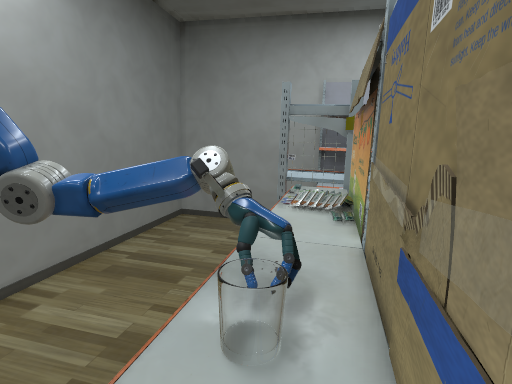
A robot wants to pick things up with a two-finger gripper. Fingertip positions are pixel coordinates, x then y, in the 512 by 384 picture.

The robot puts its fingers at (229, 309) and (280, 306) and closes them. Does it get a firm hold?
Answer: No

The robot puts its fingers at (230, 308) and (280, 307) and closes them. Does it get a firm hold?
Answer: No

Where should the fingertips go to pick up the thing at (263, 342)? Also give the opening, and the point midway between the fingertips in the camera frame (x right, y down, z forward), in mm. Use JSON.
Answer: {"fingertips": [[212, 295], [291, 297]], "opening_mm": 90, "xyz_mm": [-4, 120, 350]}

